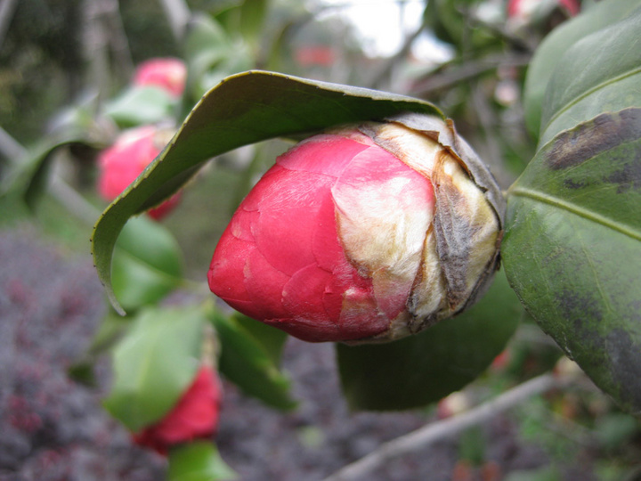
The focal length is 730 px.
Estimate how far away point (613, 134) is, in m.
0.09
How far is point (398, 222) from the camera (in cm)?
9.4
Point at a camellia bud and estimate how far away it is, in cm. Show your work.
Pixel: (363, 234)
Edge pixels: (211, 282), (499, 191)
Apparent size = sqrt((499 - 211)^2 + (282 - 191)^2) = 302 px
Actual size ≈ 4.0 cm
Depth = focal length * actual size / apparent size = 730 * 4.0 / 302 = 9.7 cm
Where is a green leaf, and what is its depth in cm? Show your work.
Pixel: (240, 127)
Edge pixels: (93, 232), (422, 101)
Apparent size = sqrt((422 - 93)^2 + (232 - 101)^2) = 354 px
Actual size ≈ 4.7 cm
Depth = focal length * actual size / apparent size = 730 * 4.7 / 354 = 9.7 cm
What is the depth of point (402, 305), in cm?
9.7
